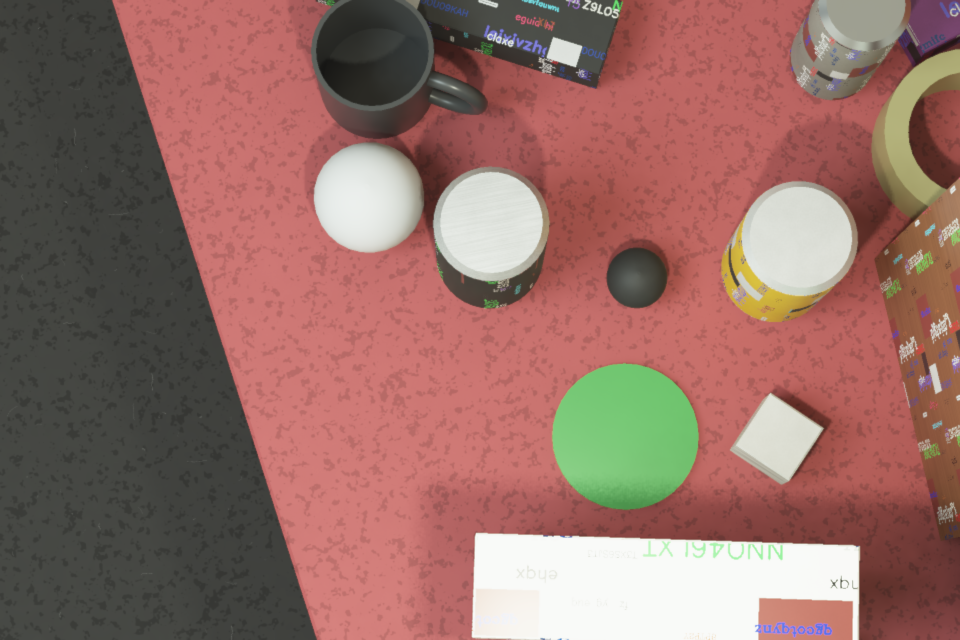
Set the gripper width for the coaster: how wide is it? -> 0.1 m
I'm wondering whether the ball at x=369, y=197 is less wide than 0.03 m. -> no
